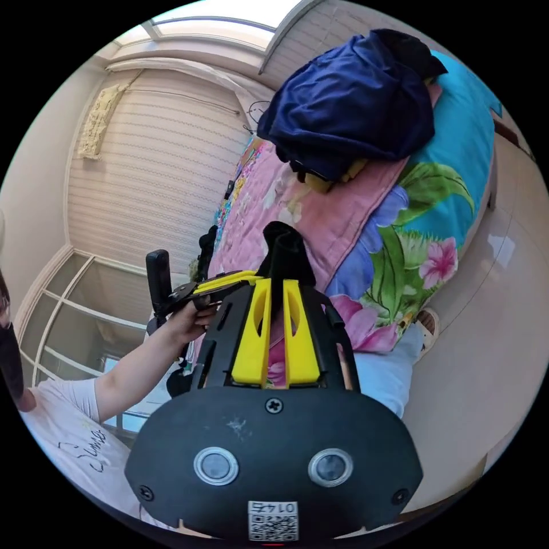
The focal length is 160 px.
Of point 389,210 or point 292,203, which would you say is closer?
point 389,210

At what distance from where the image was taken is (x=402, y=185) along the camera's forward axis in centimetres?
10.9

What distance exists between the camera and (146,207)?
60.74 inches

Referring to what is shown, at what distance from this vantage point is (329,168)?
0.129m

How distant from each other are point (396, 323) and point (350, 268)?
9.8 cm

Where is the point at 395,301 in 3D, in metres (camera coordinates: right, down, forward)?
(0.140, 0.026, 0.154)

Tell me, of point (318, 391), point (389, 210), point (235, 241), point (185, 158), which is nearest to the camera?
point (318, 391)

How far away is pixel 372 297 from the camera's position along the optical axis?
158 mm

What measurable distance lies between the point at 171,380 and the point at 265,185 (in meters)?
1.329

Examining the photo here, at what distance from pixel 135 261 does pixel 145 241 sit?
42.8 cm

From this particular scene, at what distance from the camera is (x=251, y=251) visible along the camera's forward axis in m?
0.387

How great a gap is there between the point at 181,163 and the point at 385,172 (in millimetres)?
2122

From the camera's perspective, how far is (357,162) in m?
0.123

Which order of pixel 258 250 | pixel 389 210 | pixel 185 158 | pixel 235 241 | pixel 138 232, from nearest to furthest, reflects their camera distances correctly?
pixel 389 210 < pixel 258 250 < pixel 235 241 < pixel 185 158 < pixel 138 232

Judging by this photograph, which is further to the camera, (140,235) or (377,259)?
(140,235)

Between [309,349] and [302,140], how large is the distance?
0.176 m

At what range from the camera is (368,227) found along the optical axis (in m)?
0.140

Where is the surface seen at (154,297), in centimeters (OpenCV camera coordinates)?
(-19.7, 3.0, 21.7)

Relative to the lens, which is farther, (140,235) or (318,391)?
(140,235)

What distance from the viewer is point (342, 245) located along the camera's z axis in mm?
163

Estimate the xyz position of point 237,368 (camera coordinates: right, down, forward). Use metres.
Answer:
(-0.016, 0.038, 0.061)

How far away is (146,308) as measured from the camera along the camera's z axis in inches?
72.06

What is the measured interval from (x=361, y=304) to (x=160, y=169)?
226.2cm
